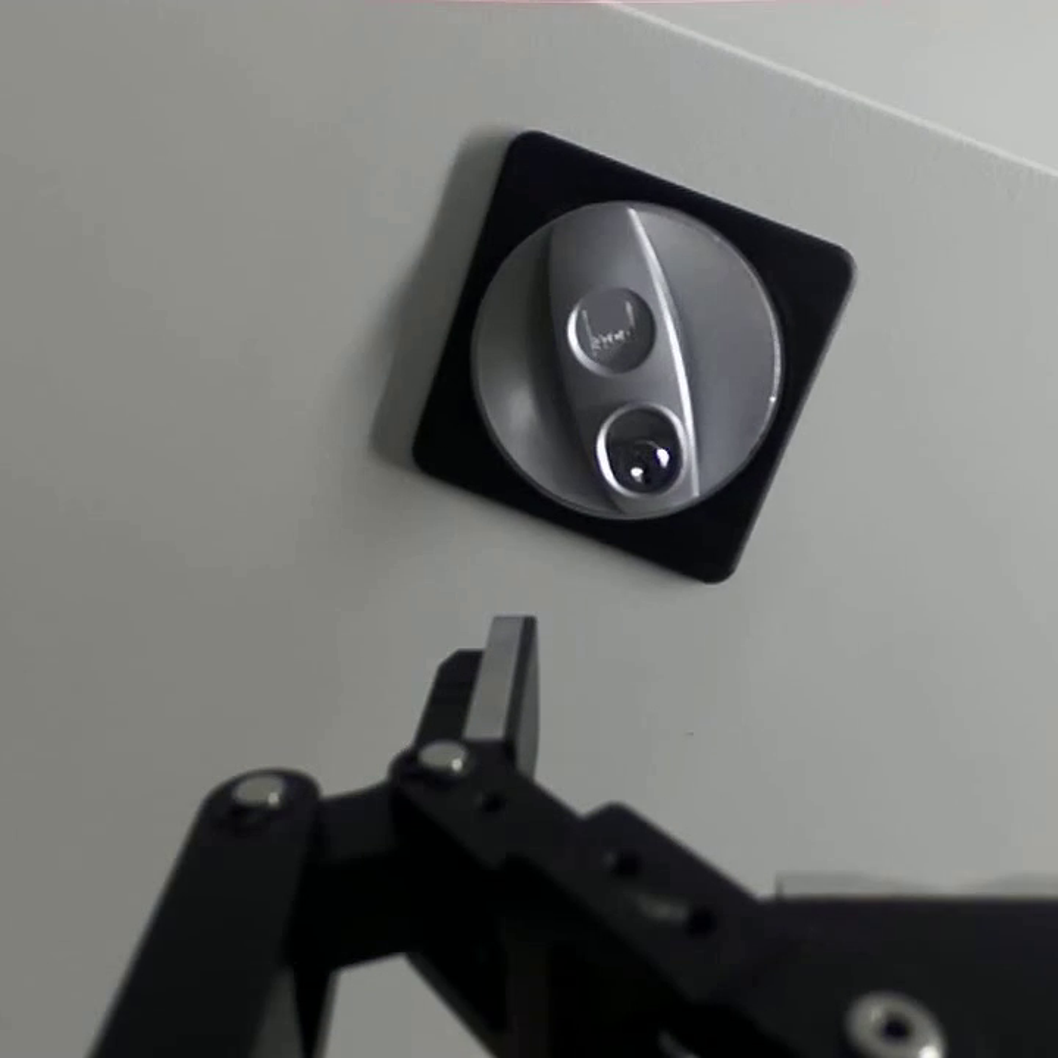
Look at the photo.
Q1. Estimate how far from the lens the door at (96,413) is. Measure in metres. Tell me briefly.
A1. Relative to the camera, the door at (96,413) sits at a depth of 0.28 metres.

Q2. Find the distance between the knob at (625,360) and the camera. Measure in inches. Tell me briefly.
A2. Looking through the camera, the knob at (625,360) is about 10 inches away.

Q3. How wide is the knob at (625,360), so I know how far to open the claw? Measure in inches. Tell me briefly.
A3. To fit around the knob at (625,360), the fingers should spread 3 inches.

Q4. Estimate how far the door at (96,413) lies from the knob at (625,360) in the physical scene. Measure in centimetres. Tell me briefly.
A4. The knob at (625,360) and the door at (96,413) sit about 15 centimetres from each other.

